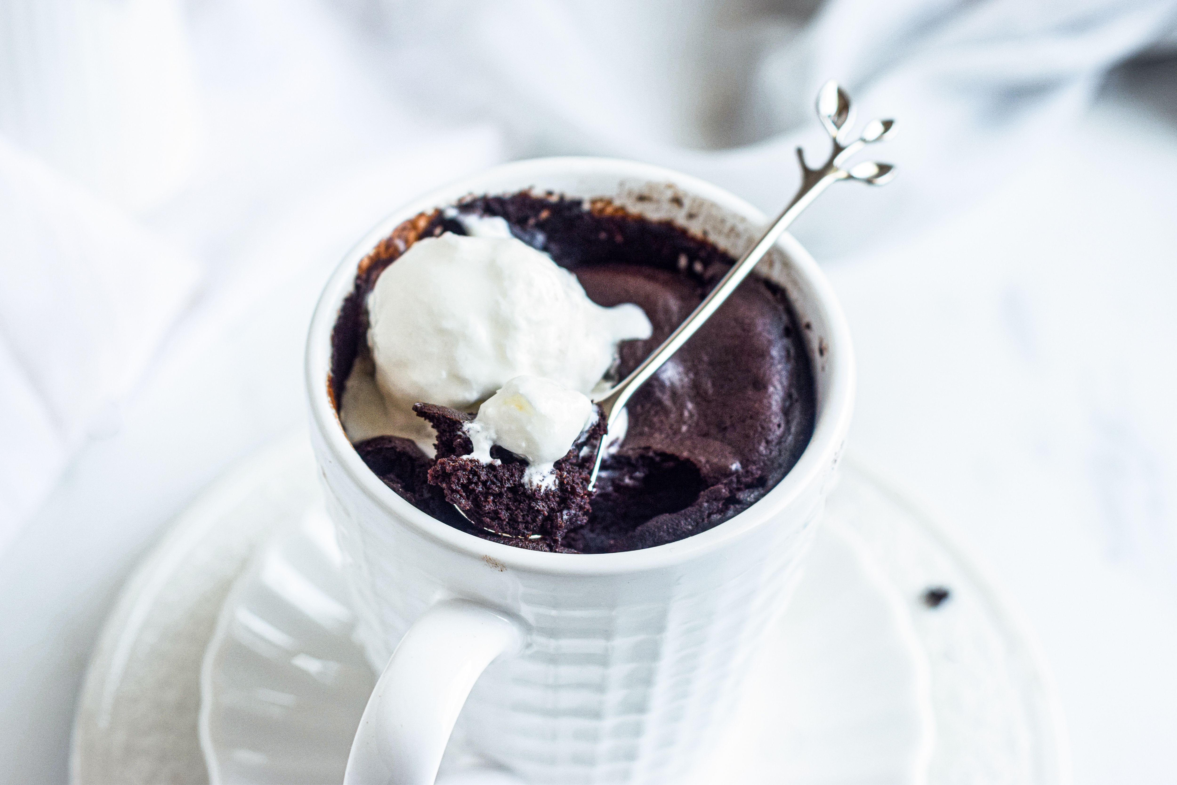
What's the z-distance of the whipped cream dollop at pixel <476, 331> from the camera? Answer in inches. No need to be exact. 8 inches.
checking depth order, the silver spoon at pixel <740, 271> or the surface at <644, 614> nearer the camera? The surface at <644, 614>.
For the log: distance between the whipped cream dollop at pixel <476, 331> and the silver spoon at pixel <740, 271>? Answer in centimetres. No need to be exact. 4 centimetres.
